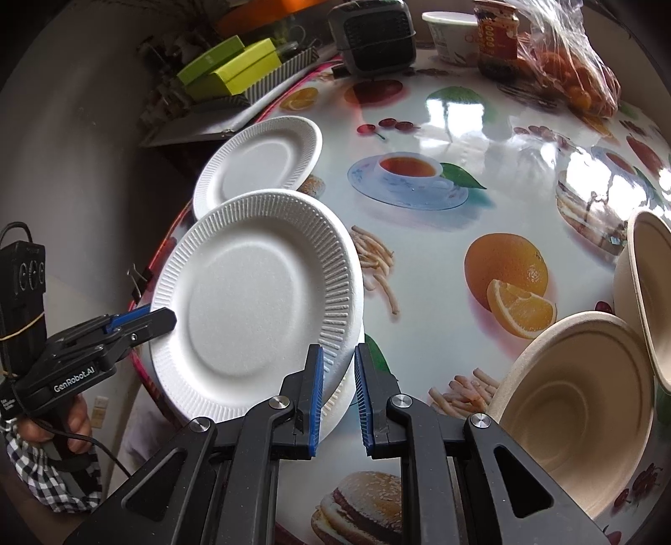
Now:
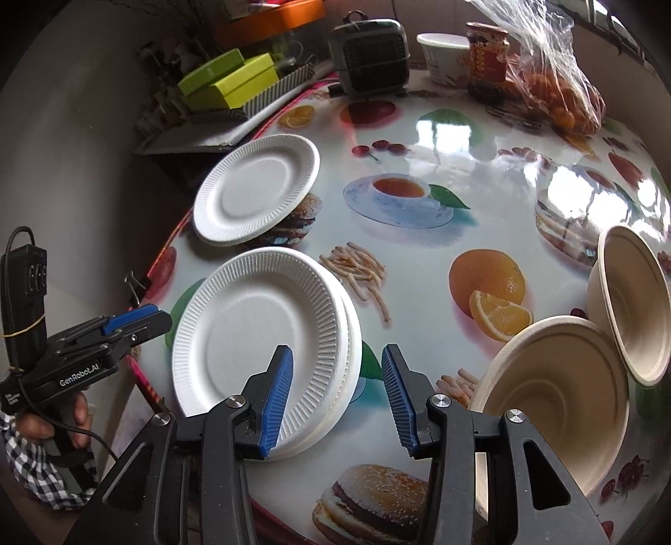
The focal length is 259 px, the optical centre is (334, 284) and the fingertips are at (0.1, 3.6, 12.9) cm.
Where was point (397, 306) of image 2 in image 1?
[406, 296]
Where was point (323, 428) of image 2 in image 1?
[323, 430]
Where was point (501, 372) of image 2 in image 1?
[524, 374]
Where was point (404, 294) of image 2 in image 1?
[414, 283]
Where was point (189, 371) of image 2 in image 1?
[191, 370]
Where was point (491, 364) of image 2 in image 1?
[514, 365]
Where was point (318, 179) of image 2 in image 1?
[321, 160]
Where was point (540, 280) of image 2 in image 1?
[563, 268]
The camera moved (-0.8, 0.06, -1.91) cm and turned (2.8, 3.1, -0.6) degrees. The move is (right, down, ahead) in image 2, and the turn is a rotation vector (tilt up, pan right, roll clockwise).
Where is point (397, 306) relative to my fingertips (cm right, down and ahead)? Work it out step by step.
In image 1: (406, 296)
Lens distortion: small
Without the rotation = (406, 296) rotated by (-2.8, -3.1, 0.6) degrees = (391, 309)
Shift in x = 391 - 397 = -6 px, too small to triangulate
Depth by eye: about 18.7 cm
Right of the camera = (x - centre x) * depth / focal length = (397 - 334) * 18.7 / 259 = 4.5 cm
Down from the camera = (y - centre y) * depth / focal length = (306 - 284) * 18.7 / 259 = 1.6 cm
From the fingertips = (right, down, depth) - fingertips = (4.5, 1.6, 18.7) - (0.1, 3.6, 12.9) = (4.4, -2.0, 5.8) cm
Is that point where the fingertips would close? no
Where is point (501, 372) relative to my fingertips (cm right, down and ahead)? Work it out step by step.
In image 1: (524, 374)
Lens distortion: too large to triangulate
Depth by eye: about 11.4 cm
Right of the camera: about 9.1 cm
Down from the camera: about 4.8 cm
From the fingertips = (right, down, depth) - fingertips = (9.1, 4.8, 11.4) - (0.1, 3.6, 12.9) = (9.0, 1.2, -1.5) cm
Is that point where the fingertips would close? no
